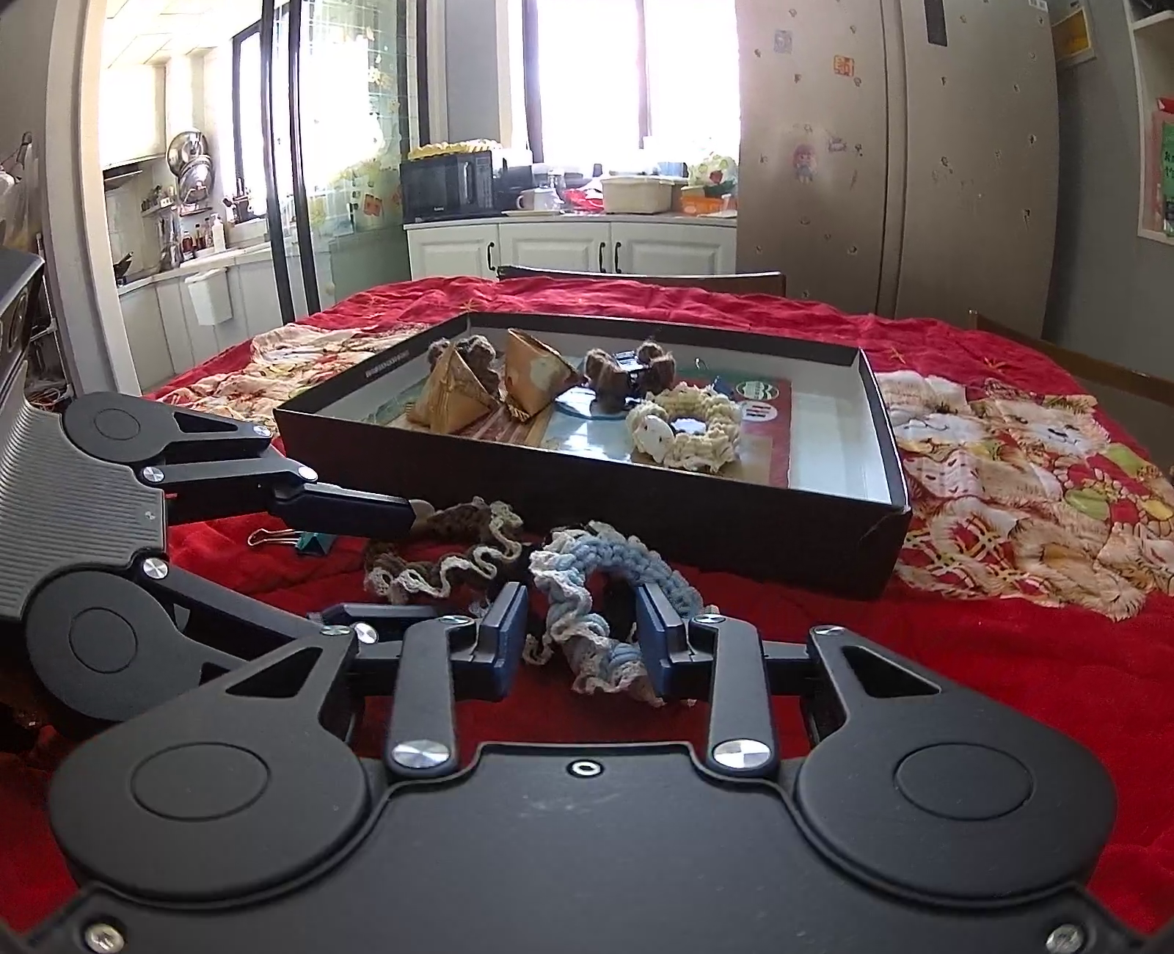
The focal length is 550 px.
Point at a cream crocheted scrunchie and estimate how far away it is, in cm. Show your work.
Position in the image: (687, 452)
Opposite edges: (626, 416), (739, 435)
Span in pixels = √((739 - 626)² + (435 - 416)²) = 115 px
Actual span ≈ 5.9 cm
Depth = focal length × actual span / span in pixels = 550 × 5.9 / 115 = 28.2 cm
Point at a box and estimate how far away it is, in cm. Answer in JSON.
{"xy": [829, 531], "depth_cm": 18.2}
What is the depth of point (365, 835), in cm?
4.1
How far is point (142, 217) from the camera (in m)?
2.63
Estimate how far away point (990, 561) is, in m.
0.20
